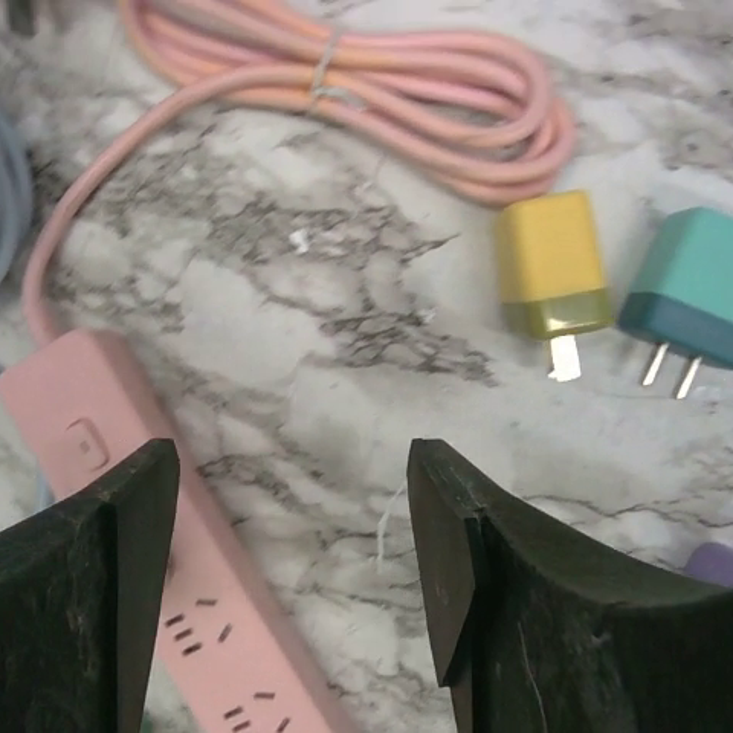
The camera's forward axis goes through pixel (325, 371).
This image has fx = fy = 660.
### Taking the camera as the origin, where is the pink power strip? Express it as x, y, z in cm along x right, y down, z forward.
[-8.7, 0.9, 23.4]

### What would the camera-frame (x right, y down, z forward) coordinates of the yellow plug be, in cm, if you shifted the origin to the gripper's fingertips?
[7.6, -5.8, 5.7]

